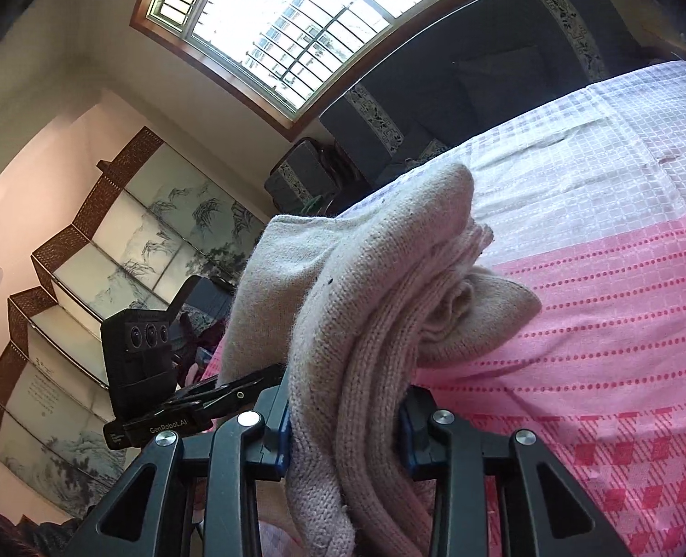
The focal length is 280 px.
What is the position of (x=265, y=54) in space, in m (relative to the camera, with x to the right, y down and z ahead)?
(-0.506, -1.486, 1.393)

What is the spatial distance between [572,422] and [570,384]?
2.3 centimetres

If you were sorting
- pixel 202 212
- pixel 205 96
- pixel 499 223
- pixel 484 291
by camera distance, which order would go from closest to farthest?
pixel 484 291 < pixel 499 223 < pixel 205 96 < pixel 202 212

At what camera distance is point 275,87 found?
5.226 ft

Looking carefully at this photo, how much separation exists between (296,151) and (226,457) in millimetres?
1723

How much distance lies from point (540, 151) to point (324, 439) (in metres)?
0.362

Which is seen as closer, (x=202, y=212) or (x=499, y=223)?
(x=499, y=223)

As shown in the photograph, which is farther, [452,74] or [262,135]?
[262,135]

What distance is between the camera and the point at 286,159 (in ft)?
5.357

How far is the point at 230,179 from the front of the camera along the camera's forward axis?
2.057 m

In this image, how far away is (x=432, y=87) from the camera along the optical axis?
917 mm

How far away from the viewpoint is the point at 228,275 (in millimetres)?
2094

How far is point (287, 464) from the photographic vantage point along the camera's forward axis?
0.233 feet

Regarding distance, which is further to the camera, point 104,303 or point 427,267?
point 104,303

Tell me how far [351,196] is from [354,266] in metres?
1.311

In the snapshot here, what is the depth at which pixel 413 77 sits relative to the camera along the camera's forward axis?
3.051 ft

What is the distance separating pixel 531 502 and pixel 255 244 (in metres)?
2.288

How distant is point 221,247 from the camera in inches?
80.91

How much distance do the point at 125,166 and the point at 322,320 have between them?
249.0cm

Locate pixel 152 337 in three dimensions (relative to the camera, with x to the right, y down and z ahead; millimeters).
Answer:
(-161, 48, 197)

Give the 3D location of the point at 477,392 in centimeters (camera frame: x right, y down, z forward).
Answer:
(8.6, 7.2, 15.7)

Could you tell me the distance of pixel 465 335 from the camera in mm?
101

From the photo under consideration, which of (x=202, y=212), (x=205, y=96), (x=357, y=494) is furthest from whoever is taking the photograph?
(x=202, y=212)
